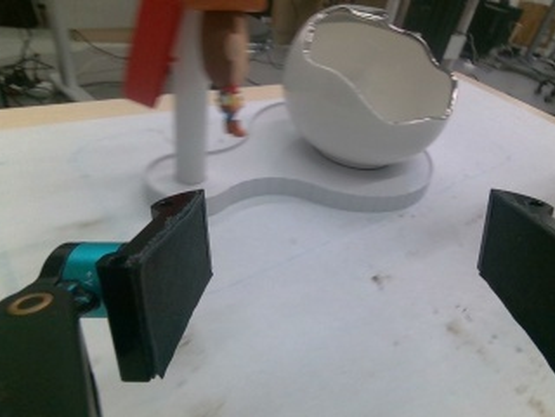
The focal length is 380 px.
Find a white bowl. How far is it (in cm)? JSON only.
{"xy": [389, 86], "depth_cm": 34.1}
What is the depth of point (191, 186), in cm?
24.9
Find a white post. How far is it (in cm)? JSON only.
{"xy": [191, 82], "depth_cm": 21.3}
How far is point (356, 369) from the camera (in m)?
0.184
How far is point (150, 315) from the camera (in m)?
0.070
